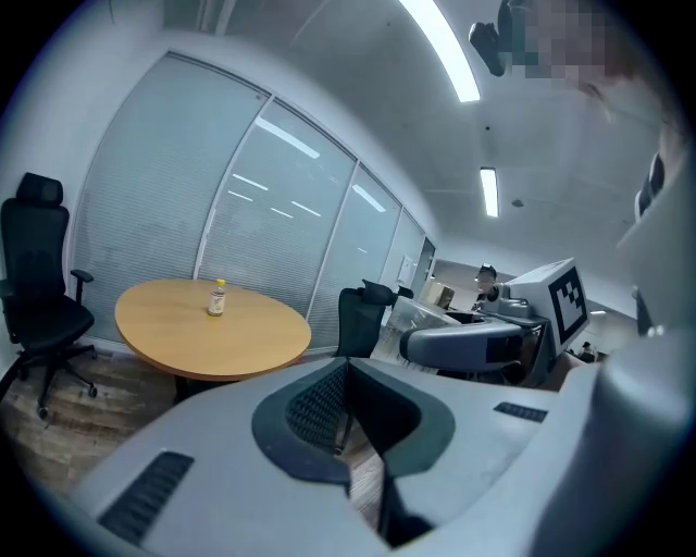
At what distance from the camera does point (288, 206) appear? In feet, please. 4.3ft
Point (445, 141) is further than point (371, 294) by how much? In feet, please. 2.4ft
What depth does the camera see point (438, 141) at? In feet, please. 6.1ft
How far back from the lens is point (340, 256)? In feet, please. 6.1ft
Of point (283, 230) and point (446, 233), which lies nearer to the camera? Point (283, 230)
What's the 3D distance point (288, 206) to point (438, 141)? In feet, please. 8.0ft
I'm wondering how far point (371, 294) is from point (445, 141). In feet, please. 8.6ft
